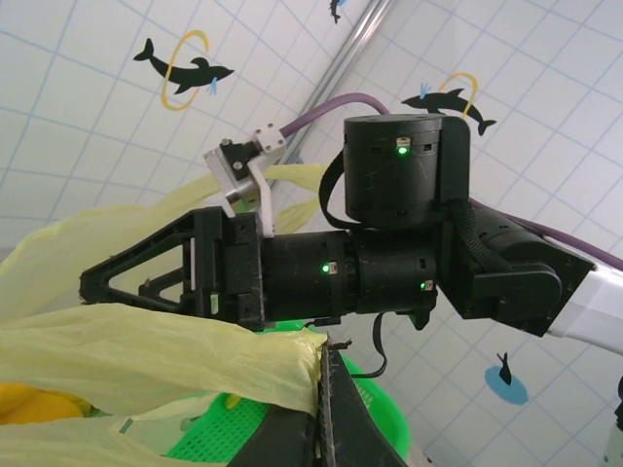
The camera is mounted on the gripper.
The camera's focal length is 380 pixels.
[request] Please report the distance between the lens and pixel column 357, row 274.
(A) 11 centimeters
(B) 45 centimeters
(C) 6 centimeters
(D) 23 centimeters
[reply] (D) 23 centimeters
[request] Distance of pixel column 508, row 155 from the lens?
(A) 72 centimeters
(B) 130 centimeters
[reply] (A) 72 centimeters
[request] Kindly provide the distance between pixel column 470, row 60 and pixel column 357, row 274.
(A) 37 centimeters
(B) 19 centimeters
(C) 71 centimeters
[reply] (C) 71 centimeters
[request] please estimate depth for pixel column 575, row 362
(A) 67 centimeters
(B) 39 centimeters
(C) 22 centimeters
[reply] (A) 67 centimeters
